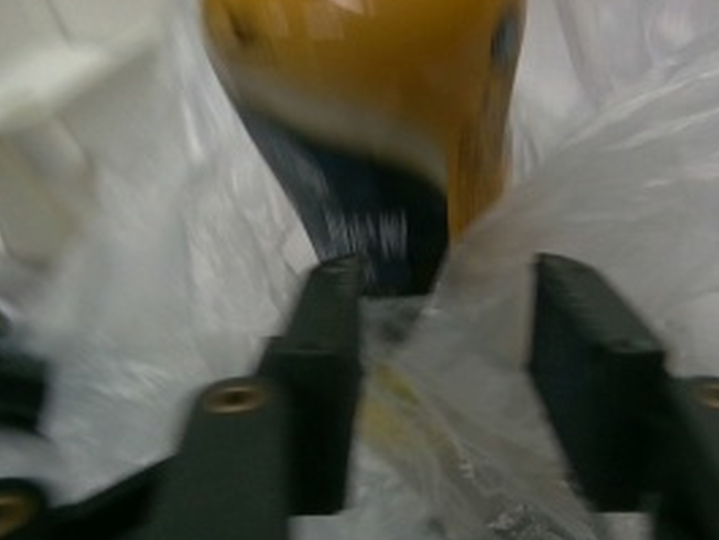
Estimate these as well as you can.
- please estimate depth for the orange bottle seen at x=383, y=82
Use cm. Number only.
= 9.9
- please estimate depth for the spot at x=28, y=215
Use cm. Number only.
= 24.4
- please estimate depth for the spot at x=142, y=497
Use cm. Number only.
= 6.7
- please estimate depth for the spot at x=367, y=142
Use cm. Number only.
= 10.8
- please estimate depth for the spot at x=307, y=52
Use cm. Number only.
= 9.7
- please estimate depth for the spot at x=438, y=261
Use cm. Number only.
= 12.6
